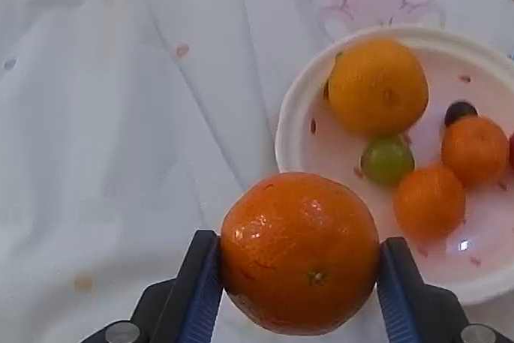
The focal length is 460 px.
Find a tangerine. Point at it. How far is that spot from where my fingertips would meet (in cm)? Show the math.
Where the fingertips would meet: at (298, 251), depth: about 13.1 cm
Tangerine: at (300, 254), depth: about 10.3 cm
Ahead = object depth - fingertip depth = 10.3 - 13.1 = -2.8 cm
Right of the fingertips: about 0.1 cm
Down from the fingertips: about -0.7 cm
Distance = sqrt(ahead^2 + right^2 + down^2) = sqrt((-2.8)^2 + 0.1^2 + (-0.7)^2) = 2.9 cm
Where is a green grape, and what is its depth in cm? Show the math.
Pixel: (386, 160)
Edge pixels: (367, 180), (406, 141)
Apparent size = sqrt((406 - 367)^2 + (180 - 141)^2) = 55 px
Physical size: about 3.3 cm
Depth = focal length * physical size / apparent size = 460 * 3.3 / 55 = 27.6 cm
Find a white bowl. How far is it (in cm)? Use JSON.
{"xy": [502, 235], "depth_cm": 26.4}
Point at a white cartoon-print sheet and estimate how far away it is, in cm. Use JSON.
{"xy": [146, 25], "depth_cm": 31.6}
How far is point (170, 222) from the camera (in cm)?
24.5
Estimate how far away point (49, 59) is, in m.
0.293
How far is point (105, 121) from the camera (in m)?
0.271
